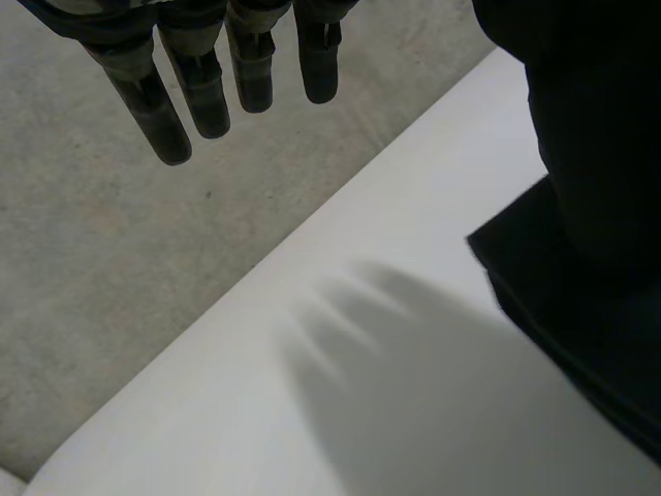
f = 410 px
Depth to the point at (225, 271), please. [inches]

about 19.2 in

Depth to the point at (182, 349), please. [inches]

about 17.3 in

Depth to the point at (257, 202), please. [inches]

about 19.2 in

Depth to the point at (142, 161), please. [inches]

about 17.3 in

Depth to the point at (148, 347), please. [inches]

about 18.6 in

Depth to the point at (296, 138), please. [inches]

about 19.4 in

